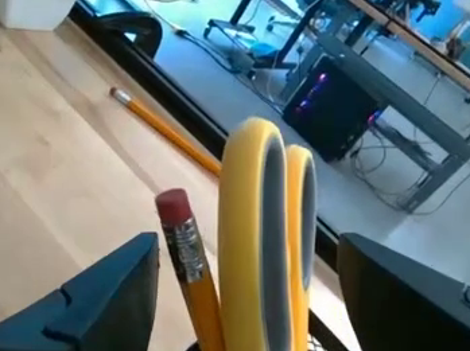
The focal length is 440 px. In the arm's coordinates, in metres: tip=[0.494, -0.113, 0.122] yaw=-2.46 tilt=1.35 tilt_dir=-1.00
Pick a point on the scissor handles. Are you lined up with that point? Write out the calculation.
Scissor handles: pixel (244, 249)
Going straight down, the gripper lands: below the picture
Offset right in the picture ≈ -0.012 m
Offset up in the picture ≈ -0.016 m (measured in the arm's xy plane; from this camera angle, the point appears above the landing spot)
Picture right, in the arm's axes = (cos(yaw), sin(yaw)) = (cos(-2.46), sin(-2.46)) = (-0.777, -0.630)
Picture up, in the arm's axes = (-sin(yaw), cos(yaw)) = (0.630, -0.777)
Move = offset right × picture right + offset up × picture up = -0.012 × (-0.777, -0.630) + (-0.016) × (0.630, -0.777) = (-0.001, 0.020) m
New position = tip + move = (0.494, -0.113) + (-0.001, 0.020) = (0.493, -0.093) m
Distance to move = √((-0.001)² + 0.020²) = 0.02002 m
Lined up (within 0.02 m)? 0.02002 ≥ 0.02, so no
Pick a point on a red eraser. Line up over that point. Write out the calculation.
Red eraser: pixel (174, 207)
Going straight down, the gripper lands: below the picture
Offset right in the picture ≈ -0.026 m
Offset up in the picture ≈ -0.010 m (measured in the arm's xy plane; from this camera angle, the point appears above the landing spot)
Picture right, in the arm's axes = (cos(yaw), sin(yaw)) = (cos(-2.46), sin(-2.46)) = (-0.777, -0.630)
Picture up, in the arm's axes = (-sin(yaw), cos(yaw)) = (0.630, -0.777)
Move = offset right × picture right + offset up × picture up = -0.026 × (-0.777, -0.630) + (-0.010) × (0.630, -0.777) = (0.014, 0.024) m
New position = tip + move = (0.494, -0.113) + (0.014, 0.024) = (0.508, -0.089) m
Distance to move = √(0.014² + 0.024²) = 0.028 m
Already lined up (within 0.02 m)? 0.028 ≥ 0.02, so no
